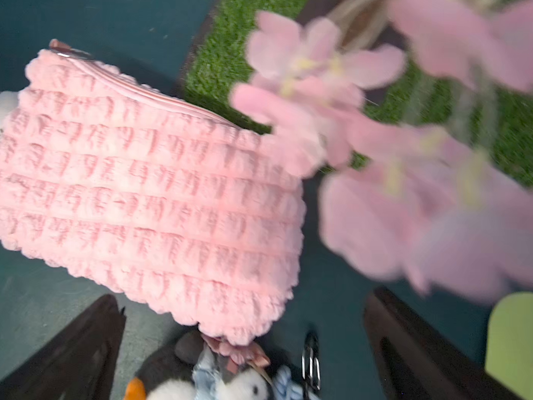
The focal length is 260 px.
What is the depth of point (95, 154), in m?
0.226
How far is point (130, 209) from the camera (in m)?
0.215
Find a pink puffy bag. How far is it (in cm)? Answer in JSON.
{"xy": [131, 190], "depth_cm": 22.1}
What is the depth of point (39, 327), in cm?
24.9
